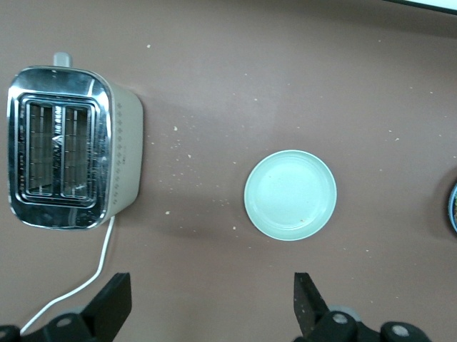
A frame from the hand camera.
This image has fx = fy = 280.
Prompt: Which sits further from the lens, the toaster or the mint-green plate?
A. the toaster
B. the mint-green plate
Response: B

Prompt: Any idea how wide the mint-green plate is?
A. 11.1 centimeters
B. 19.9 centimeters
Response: B

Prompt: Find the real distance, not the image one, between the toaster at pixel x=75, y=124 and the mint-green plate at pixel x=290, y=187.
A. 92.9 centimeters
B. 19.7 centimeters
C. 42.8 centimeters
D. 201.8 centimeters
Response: C

